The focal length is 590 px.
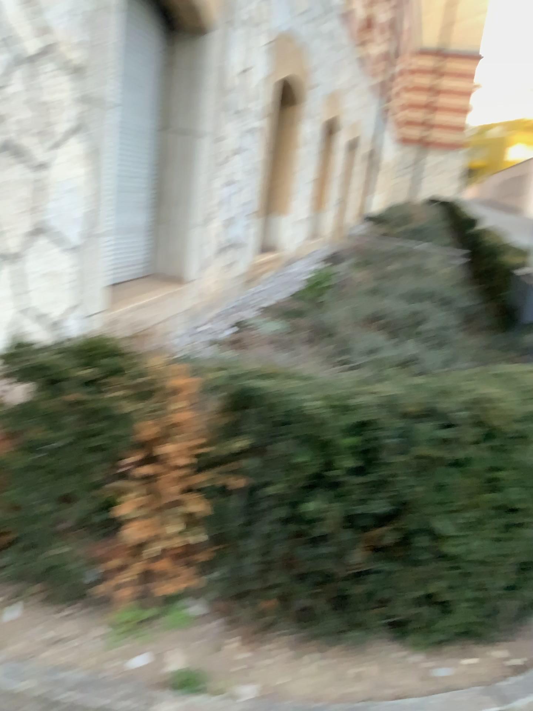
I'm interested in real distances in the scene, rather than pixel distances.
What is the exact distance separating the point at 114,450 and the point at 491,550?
111 cm

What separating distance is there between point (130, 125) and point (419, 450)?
256 cm

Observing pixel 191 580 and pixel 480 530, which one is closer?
pixel 480 530

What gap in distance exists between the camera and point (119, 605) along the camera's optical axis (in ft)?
5.90

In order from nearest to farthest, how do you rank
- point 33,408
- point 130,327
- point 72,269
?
1. point 33,408
2. point 72,269
3. point 130,327

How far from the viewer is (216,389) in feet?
5.69

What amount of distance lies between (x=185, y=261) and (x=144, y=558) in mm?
3132

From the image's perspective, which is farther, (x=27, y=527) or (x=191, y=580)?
(x=191, y=580)

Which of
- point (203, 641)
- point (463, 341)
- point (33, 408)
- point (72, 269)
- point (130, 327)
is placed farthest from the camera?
point (463, 341)

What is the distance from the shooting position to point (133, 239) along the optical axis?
396 centimetres

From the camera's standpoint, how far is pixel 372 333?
4195mm

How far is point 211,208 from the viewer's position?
4574mm

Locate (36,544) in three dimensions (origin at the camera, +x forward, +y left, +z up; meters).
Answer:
(1.67, 0.65, -0.56)

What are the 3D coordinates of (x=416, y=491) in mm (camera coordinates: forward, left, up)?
(1601, -413, -393)

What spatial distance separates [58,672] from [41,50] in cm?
224

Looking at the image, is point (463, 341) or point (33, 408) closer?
point (33, 408)

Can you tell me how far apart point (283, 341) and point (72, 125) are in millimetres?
1867

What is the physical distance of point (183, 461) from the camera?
5.68 feet

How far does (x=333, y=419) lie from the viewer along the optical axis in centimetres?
154

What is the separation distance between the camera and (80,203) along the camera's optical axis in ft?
9.23

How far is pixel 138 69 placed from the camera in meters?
3.31

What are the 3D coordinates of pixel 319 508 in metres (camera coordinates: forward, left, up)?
(1.64, -0.15, -0.45)

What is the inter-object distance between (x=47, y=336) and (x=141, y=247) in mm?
1613
